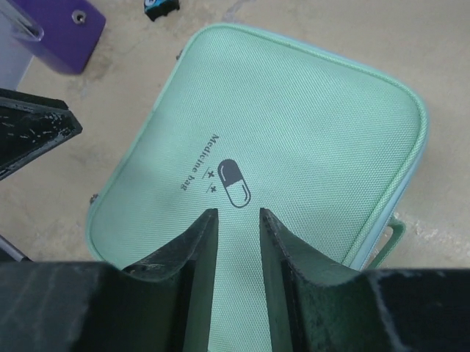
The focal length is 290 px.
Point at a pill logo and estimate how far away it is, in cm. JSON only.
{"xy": [233, 183], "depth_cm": 21.9}
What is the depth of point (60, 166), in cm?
42.6
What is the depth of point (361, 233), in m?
0.19
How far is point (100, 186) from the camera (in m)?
0.39
